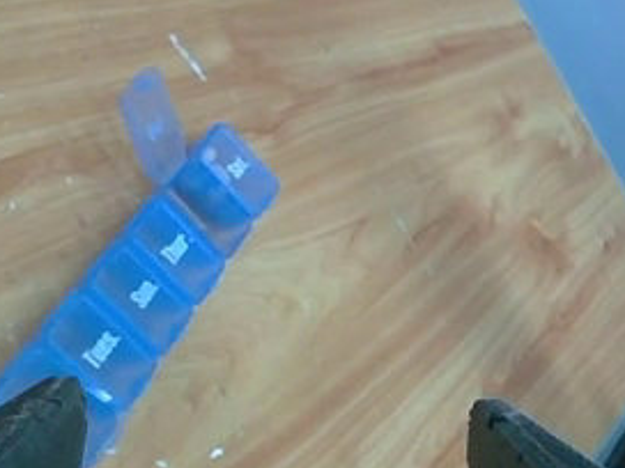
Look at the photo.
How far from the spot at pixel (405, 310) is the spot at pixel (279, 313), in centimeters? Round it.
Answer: 9 cm
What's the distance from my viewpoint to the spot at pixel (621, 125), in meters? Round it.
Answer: 0.79 m
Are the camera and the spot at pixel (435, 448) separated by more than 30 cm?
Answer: yes
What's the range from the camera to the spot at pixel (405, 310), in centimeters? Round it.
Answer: 46 cm
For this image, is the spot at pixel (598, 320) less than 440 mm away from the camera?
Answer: no
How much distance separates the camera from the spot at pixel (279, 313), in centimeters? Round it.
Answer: 39 cm
